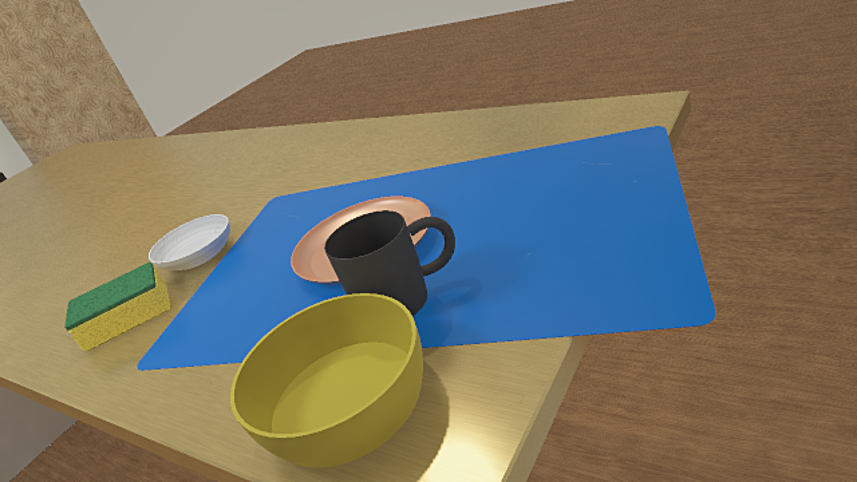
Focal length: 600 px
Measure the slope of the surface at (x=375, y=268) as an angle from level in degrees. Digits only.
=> 89
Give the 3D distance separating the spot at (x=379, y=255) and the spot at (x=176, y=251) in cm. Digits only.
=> 41.7
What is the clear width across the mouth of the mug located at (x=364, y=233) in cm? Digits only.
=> 7.0
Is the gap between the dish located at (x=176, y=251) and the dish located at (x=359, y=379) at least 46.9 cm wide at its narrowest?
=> No
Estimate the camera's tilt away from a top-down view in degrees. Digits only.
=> 60
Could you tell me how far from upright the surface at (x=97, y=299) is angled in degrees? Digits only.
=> 90
